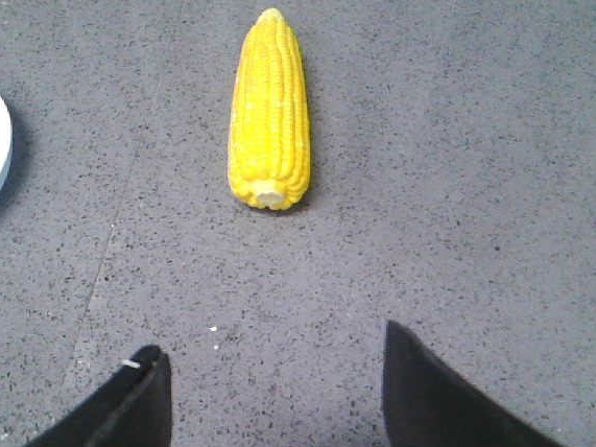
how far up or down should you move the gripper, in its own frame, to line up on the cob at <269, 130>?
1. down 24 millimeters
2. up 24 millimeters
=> 2.
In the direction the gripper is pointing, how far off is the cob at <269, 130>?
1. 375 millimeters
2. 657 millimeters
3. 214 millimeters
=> 3.
